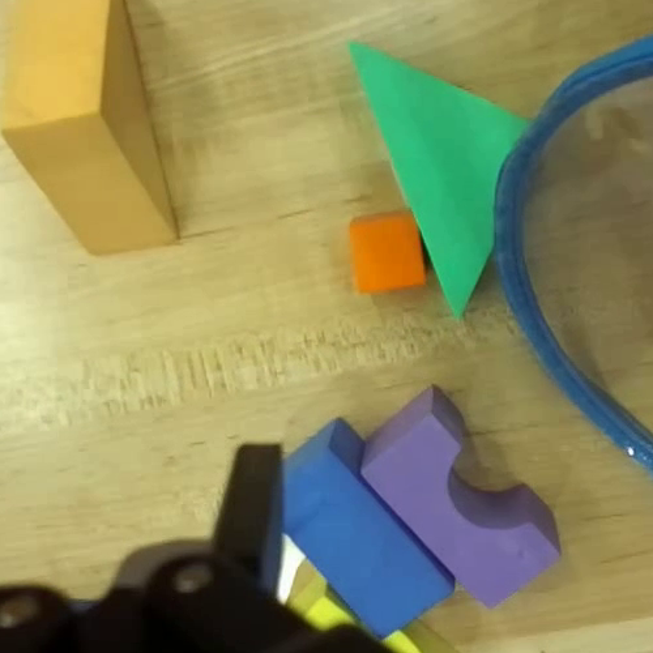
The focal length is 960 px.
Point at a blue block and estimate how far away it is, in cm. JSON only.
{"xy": [371, 542], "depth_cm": 36.4}
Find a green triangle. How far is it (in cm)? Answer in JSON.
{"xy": [443, 165], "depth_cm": 32.7}
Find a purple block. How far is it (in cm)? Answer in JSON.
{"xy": [449, 515], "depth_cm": 36.0}
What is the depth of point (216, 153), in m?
0.370
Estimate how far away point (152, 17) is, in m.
0.357
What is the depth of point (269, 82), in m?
0.360
